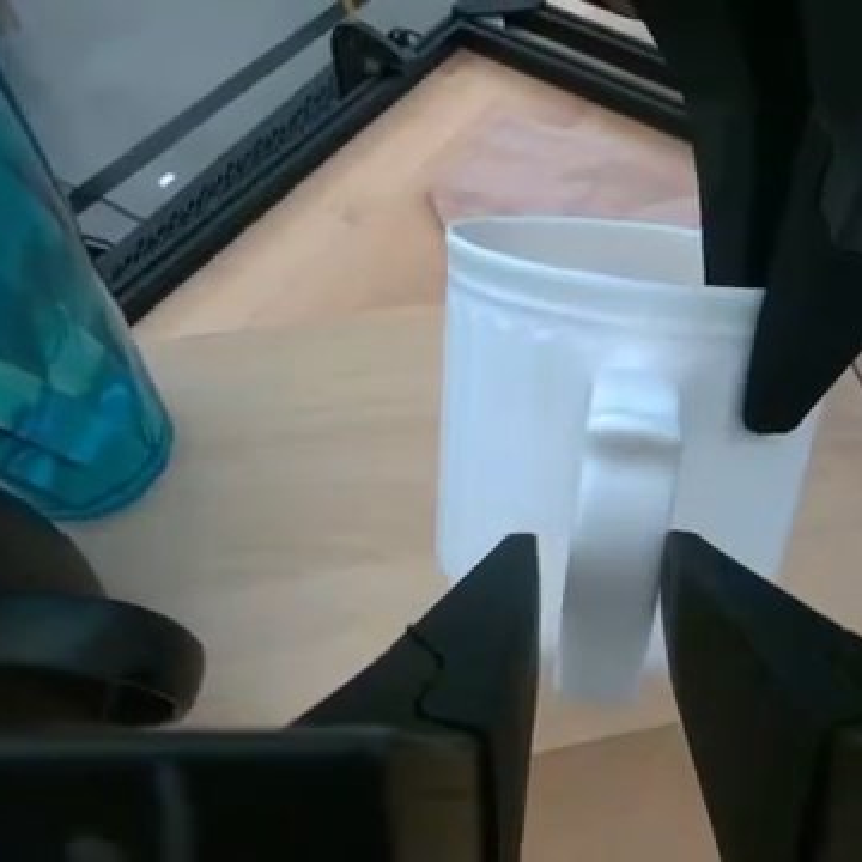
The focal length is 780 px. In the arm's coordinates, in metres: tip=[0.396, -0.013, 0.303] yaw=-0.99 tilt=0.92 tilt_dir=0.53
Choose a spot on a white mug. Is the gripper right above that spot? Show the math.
White mug: pixel (595, 480)
Going straight down, the gripper lands at: (593, 598)
Error right in the picture ≈ -0.001 m
Error up in the picture ≈ 0.014 m
Picture right, in the arm's axes = (cos(yaw), sin(yaw)) = (cos(-0.99), sin(-0.99)) = (0.549, -0.836)
Picture up, in the arm's axes = (-sin(yaw), cos(yaw)) = (0.836, 0.549)
Move = error right × picture right + error up × picture up = -0.001 × (0.549, -0.836) + 0.014 × (0.836, 0.549) = (0.011, 0.009) m
Goal = tip + move = (0.396, -0.013) + (0.011, 0.009) = (0.407, -0.004) m
Distance to move = √(0.011² + 0.009²) = 0.014 m
Lined up (within 0.02 m)? 0.014 < 0.02, so yes
